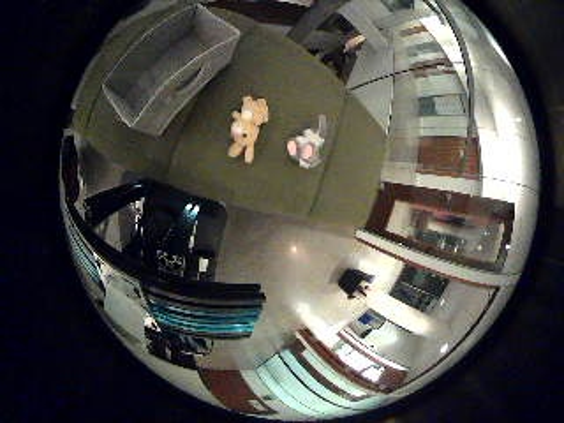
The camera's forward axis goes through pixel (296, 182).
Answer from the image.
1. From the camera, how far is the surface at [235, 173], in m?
About 0.396 metres.
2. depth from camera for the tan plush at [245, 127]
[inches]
Estimated at 12.5 inches.
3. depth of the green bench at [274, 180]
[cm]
Around 46.9 centimetres.
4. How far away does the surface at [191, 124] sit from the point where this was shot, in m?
The camera is 0.303 metres from the surface at [191, 124].
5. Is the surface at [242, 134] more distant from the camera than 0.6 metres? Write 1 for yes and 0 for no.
0
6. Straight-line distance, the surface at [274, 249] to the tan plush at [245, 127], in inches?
Close to 39.7 inches.
